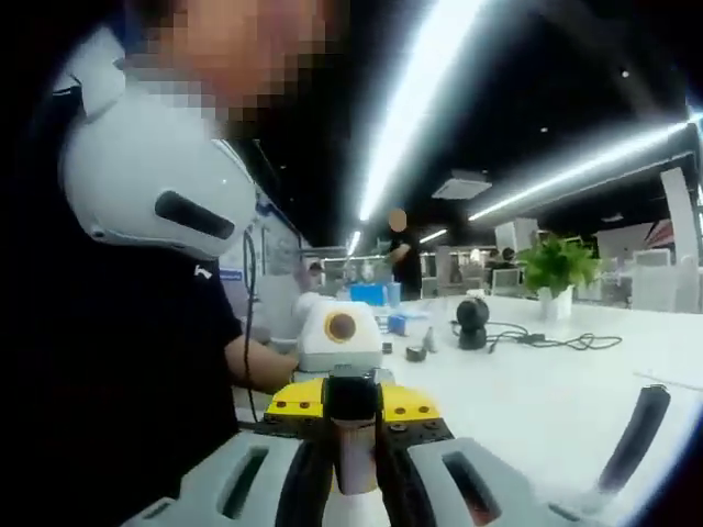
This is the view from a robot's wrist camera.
* **the spot at pixel (311, 400) depth:** 8.1 centimetres
* **the spot at pixel (472, 111) depth value:** 183.6 centimetres
* **camera range to the spot at pixel (363, 153):** 271.5 centimetres
* **farther from camera (the spot at pixel (332, 198) vs the spot at pixel (309, 315)):** the spot at pixel (332, 198)
* **3D dist the spot at pixel (363, 153) to the spot at pixel (472, 111):** 147.3 centimetres
* **the spot at pixel (557, 313)/the spot at pixel (349, 314) farther from lens:** the spot at pixel (557, 313)
